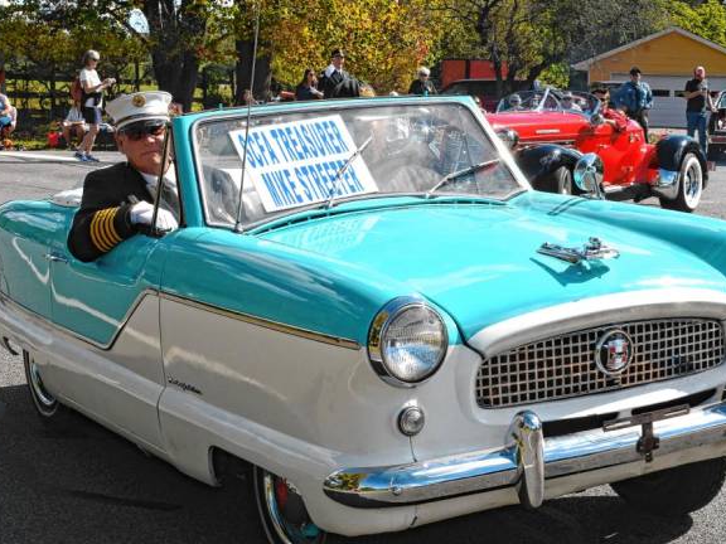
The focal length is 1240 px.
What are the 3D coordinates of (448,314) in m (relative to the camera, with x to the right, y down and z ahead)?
(0.24, 0.12, 3.55)

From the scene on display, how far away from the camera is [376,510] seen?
338cm

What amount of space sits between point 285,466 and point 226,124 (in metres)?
1.65

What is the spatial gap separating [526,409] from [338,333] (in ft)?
2.03

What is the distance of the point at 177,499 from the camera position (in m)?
4.77

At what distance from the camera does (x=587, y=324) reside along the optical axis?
3678 mm

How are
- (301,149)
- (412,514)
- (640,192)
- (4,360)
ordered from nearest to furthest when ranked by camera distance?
(412,514) → (301,149) → (4,360) → (640,192)

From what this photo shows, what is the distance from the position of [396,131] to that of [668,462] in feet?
6.16

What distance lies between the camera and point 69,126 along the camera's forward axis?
74.5 feet

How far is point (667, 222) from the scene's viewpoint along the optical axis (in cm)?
467

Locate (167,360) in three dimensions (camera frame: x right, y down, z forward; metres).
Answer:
(-0.67, 0.30, 4.24)

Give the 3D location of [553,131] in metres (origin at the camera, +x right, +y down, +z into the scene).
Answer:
(2.39, -1.76, 15.50)

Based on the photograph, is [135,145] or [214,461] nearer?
[214,461]

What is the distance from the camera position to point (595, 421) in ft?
12.3

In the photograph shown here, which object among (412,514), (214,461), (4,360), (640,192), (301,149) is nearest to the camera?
(412,514)

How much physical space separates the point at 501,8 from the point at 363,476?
47963 mm

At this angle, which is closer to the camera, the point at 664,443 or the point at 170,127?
the point at 664,443

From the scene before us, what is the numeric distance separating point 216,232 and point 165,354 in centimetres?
45

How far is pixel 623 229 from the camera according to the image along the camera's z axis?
468 centimetres

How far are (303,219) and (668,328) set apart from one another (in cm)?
141

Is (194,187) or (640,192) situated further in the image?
(640,192)

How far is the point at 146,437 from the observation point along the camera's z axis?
172 inches

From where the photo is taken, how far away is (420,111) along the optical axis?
5283 mm
